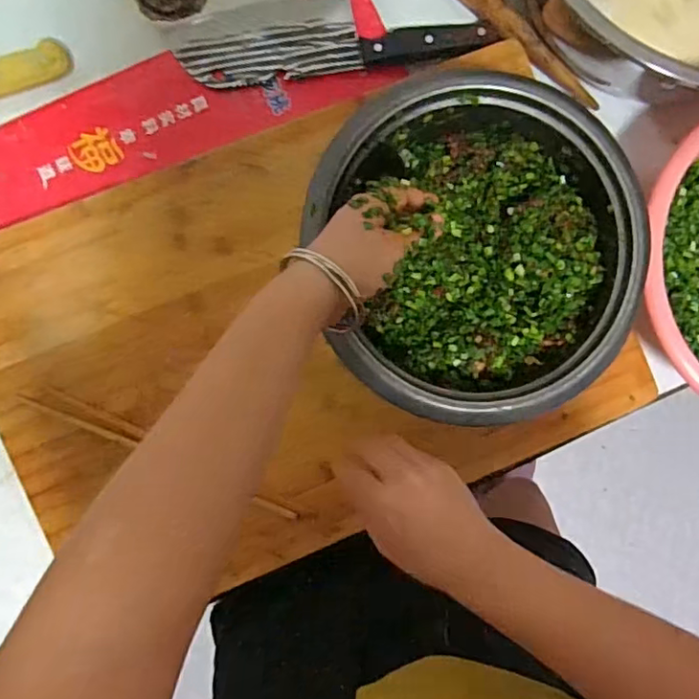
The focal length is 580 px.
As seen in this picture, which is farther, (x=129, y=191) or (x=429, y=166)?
(x=129, y=191)

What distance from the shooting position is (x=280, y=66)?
55.9 centimetres

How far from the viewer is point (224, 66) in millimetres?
560

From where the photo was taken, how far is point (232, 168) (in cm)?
54.2

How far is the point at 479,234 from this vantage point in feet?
1.568

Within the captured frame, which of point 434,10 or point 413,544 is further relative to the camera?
point 434,10

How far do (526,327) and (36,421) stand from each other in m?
0.434

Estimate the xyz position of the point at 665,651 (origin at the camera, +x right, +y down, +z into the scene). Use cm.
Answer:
(18.9, 18.1, 32.0)

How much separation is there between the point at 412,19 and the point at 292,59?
0.133m

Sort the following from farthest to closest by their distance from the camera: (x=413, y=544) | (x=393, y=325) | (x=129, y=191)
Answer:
(x=129, y=191), (x=393, y=325), (x=413, y=544)

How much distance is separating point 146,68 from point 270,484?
39.9cm

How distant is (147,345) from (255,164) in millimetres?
190

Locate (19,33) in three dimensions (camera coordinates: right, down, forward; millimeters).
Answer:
(-296, -288, 580)

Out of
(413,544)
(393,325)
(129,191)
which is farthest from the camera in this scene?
(129,191)

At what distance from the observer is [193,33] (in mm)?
565

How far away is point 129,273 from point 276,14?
0.278 meters

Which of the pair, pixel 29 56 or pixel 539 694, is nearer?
pixel 539 694

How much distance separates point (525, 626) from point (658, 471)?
3.456 ft

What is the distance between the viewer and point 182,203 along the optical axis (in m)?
0.541

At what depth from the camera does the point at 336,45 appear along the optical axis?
555mm

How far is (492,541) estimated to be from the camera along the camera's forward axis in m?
0.364

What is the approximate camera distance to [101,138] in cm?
56.9

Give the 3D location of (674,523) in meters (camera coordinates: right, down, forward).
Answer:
(0.731, 0.391, 1.207)
